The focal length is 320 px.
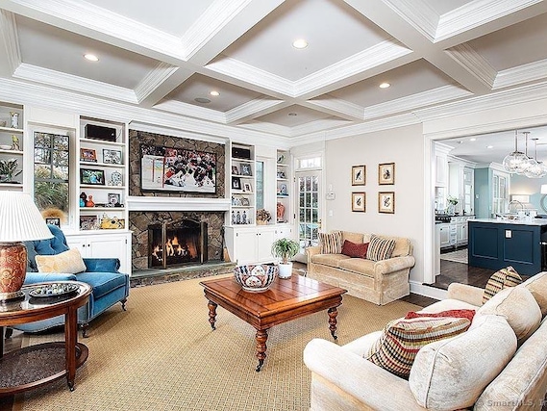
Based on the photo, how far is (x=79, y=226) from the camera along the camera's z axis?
4.63 m

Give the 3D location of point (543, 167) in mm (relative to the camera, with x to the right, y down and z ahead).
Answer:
(5537, -768, 6354)

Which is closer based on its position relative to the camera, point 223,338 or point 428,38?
point 428,38

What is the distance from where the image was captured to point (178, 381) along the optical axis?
241 cm

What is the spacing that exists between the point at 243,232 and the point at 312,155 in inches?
83.7

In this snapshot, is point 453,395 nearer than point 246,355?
Yes

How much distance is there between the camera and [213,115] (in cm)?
557

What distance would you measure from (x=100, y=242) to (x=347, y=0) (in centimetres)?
439

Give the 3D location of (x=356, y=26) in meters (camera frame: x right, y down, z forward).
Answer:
(0.74, -1.59, 2.80)

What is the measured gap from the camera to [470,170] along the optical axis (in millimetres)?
9629

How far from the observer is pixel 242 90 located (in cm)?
448

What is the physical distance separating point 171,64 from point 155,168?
2476mm

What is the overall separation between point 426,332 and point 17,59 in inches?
181

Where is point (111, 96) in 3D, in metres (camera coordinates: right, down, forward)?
(-2.26, -1.52, 4.52)

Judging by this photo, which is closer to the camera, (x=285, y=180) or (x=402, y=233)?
(x=402, y=233)

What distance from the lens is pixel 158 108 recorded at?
16.4 ft

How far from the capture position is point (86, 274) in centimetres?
356

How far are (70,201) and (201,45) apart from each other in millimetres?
3198

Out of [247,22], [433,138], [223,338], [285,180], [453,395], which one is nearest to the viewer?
[453,395]

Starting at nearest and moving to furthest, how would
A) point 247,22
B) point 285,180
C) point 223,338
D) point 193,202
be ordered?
point 247,22, point 223,338, point 193,202, point 285,180

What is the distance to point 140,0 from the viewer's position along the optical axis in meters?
2.55

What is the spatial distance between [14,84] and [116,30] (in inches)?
88.3

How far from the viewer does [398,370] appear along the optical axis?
1392mm
